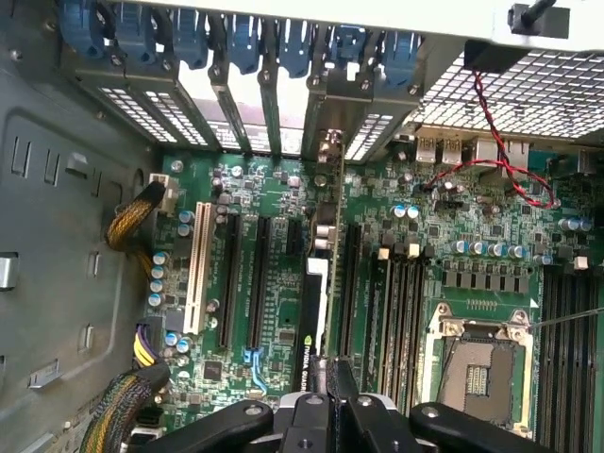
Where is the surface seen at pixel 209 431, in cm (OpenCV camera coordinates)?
(-2.3, 4.9, 9.1)

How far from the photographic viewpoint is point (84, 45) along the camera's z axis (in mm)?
141

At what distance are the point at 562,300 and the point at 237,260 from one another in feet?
0.753

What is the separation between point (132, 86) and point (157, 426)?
213mm

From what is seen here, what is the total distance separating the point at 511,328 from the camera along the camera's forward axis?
0.255 metres

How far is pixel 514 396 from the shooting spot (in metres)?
0.256

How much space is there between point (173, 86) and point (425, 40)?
0.335 feet

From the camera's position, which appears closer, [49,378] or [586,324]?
[49,378]

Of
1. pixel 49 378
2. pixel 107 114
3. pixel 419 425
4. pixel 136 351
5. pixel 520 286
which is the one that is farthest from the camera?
pixel 520 286

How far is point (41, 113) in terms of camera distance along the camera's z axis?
0.469 ft

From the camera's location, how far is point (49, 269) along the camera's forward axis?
0.518 feet

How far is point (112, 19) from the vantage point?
0.138m

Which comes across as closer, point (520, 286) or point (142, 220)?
point (142, 220)

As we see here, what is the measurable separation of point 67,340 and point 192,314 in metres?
0.076

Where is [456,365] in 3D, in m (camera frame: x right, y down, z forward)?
(0.107, 0.093, 0.254)

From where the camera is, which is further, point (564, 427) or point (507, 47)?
point (564, 427)

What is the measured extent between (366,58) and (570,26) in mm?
68

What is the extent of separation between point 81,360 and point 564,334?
12.09 inches

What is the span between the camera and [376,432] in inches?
3.52

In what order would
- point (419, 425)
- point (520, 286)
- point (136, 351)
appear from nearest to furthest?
point (419, 425), point (136, 351), point (520, 286)

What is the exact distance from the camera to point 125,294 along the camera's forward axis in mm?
234

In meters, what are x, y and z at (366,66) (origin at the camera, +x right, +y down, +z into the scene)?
(0.027, -0.068, 0.153)

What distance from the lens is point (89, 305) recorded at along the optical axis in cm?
19.3
